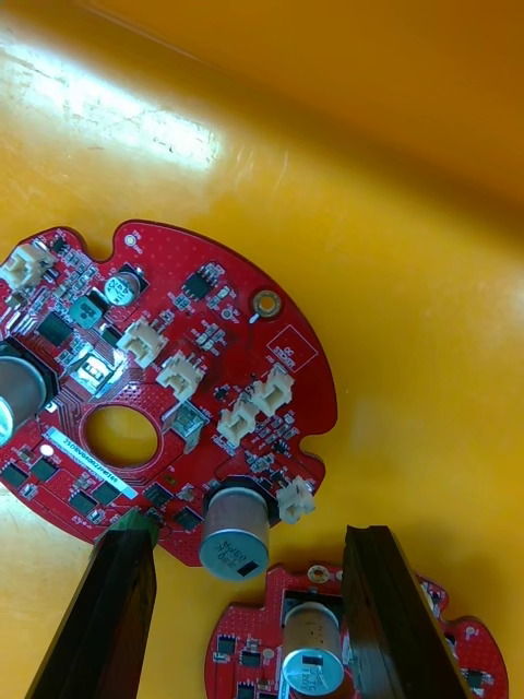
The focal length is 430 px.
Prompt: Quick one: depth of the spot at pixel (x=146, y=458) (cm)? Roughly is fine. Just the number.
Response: 11

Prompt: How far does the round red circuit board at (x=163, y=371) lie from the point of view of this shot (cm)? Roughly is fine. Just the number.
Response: 10

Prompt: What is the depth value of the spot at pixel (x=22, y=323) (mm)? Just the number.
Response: 102

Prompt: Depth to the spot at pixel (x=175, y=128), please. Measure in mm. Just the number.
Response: 95

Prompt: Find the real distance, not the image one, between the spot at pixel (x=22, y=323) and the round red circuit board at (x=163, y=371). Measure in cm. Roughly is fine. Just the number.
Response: 4

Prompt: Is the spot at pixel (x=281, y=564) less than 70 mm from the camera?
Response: no

